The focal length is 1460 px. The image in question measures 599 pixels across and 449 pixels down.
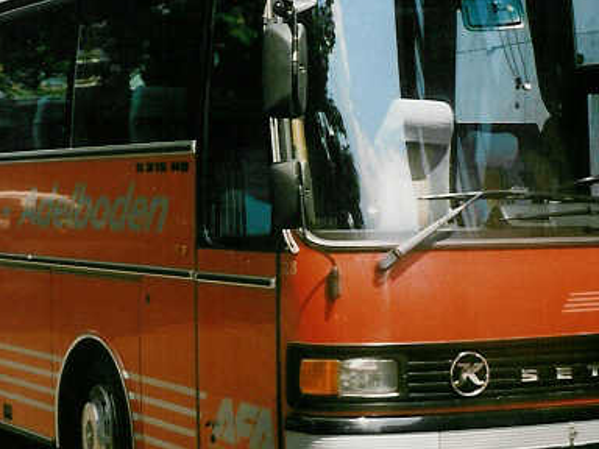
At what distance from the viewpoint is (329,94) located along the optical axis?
6.39 m

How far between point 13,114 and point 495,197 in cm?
404

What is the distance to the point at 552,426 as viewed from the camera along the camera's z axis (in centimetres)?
652

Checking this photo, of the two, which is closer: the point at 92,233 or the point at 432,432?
the point at 432,432

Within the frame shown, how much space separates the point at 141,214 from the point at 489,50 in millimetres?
2189

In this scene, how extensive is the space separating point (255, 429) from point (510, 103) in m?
1.89

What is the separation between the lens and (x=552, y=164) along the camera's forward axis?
6714 mm

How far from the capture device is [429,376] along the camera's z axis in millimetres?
6332

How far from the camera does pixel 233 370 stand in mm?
6913

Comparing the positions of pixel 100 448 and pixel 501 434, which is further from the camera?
pixel 100 448

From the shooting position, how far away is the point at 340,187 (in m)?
6.35

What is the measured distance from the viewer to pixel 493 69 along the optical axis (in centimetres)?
667

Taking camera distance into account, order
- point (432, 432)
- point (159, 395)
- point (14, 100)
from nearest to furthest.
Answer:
point (432, 432) < point (159, 395) < point (14, 100)

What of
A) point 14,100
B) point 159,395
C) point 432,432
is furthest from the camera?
point 14,100

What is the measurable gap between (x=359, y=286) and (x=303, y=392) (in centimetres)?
52

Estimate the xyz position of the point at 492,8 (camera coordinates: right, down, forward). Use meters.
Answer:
(0.89, -1.01, 6.80)

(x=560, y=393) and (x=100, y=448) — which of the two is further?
(x=100, y=448)

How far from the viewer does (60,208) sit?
8.79 meters

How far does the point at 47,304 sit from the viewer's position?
8944 millimetres

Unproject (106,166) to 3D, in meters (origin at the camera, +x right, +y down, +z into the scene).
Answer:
(-1.09, -0.33, 8.22)

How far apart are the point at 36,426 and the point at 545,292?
12.5 feet

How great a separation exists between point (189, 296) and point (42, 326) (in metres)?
1.99

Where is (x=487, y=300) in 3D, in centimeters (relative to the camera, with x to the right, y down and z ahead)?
(82, 33, 645)
